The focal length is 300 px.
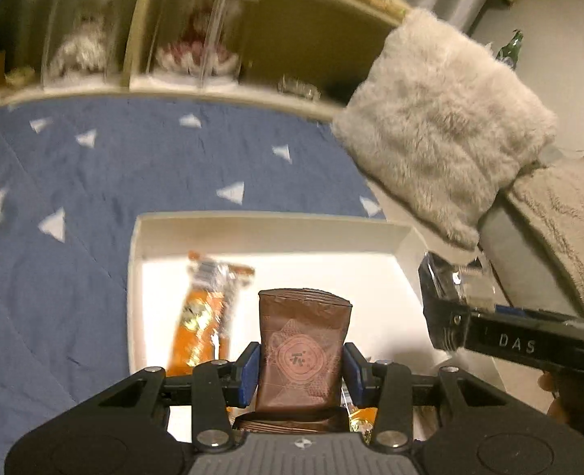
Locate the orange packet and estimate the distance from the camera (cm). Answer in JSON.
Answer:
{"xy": [204, 316], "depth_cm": 21.8}

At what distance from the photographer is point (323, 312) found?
140mm

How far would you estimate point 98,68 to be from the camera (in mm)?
428

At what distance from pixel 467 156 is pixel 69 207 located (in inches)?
22.84

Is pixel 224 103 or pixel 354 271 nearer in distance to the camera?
pixel 354 271

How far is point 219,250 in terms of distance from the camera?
29.7 cm

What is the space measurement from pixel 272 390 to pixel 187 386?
46 mm

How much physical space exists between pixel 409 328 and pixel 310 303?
23.1 cm

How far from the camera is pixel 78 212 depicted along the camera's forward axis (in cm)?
26.6

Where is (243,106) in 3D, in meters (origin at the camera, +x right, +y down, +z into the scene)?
(-0.092, -0.247, 0.528)

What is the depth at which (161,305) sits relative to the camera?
0.243 metres

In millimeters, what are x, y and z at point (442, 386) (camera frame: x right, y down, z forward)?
(47, 45, 77)

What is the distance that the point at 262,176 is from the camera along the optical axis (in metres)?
0.406

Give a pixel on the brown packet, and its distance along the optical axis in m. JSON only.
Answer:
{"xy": [303, 348], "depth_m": 0.130}

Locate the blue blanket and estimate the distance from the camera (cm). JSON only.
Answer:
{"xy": [141, 165], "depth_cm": 34.1}

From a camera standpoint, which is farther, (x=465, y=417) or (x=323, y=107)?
(x=323, y=107)

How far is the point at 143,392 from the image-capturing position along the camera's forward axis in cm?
7.5

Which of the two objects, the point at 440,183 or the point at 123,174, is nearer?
the point at 123,174

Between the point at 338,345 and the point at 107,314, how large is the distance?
20.3 cm

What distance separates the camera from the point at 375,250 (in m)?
0.385

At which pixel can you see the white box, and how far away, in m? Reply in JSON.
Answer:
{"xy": [271, 234], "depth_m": 0.311}
